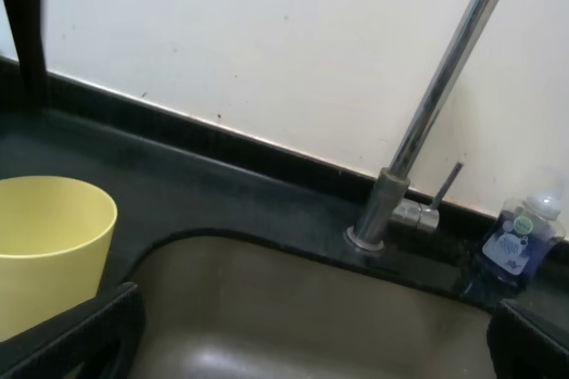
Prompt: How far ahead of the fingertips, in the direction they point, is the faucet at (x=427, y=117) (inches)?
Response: Approximately 11.3 inches

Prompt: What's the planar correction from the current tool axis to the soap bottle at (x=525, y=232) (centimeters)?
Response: 25.2 centimeters to the right, 18.1 centimeters down

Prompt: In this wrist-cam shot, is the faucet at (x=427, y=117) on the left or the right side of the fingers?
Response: Right

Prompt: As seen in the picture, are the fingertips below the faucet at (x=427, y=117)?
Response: Yes

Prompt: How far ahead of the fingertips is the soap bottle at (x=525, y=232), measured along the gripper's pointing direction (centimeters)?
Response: Approximately 29.4 centimeters

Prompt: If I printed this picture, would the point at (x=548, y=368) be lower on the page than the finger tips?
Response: Yes

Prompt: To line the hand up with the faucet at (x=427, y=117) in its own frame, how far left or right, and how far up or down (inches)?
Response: 4.3 inches to the right, 1.3 inches down

